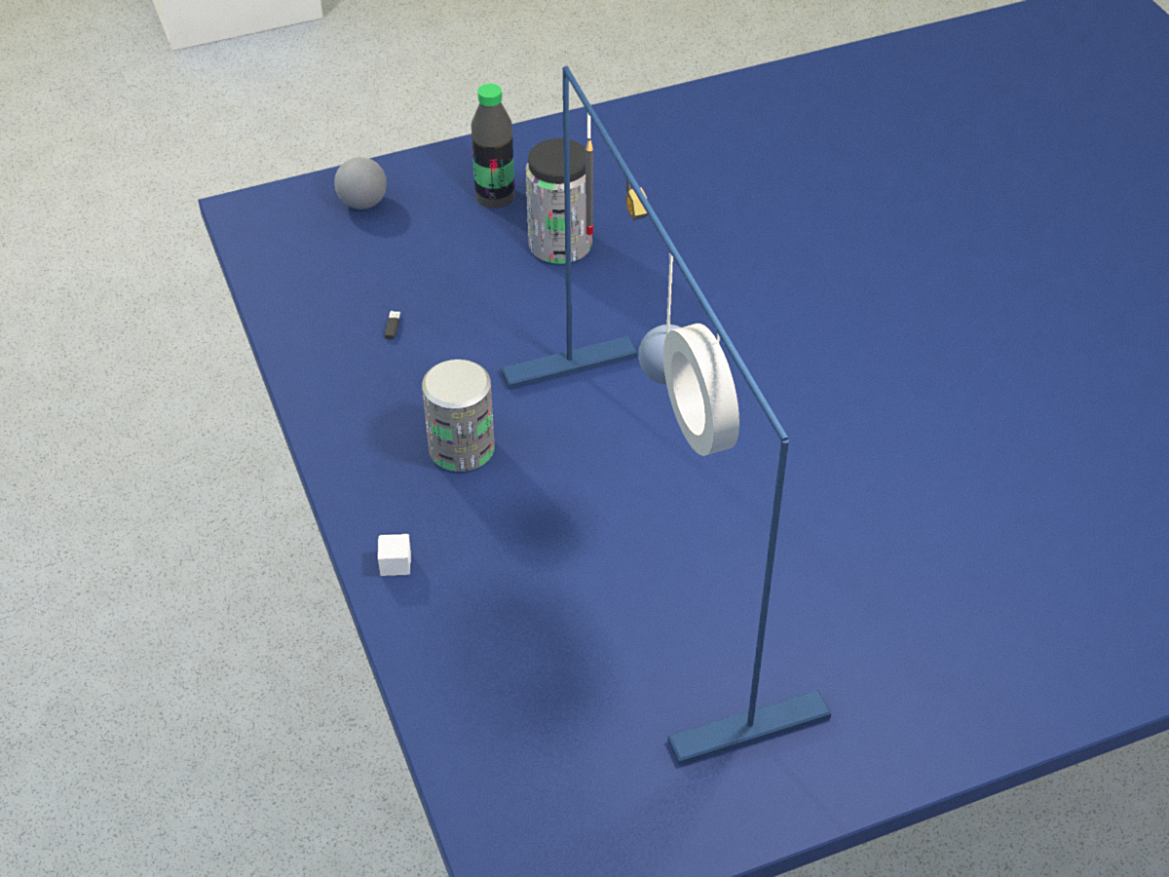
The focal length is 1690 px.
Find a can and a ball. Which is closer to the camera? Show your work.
Can: pixel (459, 415), depth ≈ 181.3 cm
Ball: pixel (360, 183), depth ≈ 214.5 cm
Depths: 181.3 < 214.5
Closer to the camera: can
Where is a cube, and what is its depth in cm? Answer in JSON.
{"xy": [394, 554], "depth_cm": 176.4}
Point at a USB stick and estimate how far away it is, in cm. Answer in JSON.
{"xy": [392, 325], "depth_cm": 203.2}
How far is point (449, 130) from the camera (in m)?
3.68
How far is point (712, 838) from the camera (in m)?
1.57
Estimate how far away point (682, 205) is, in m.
2.20
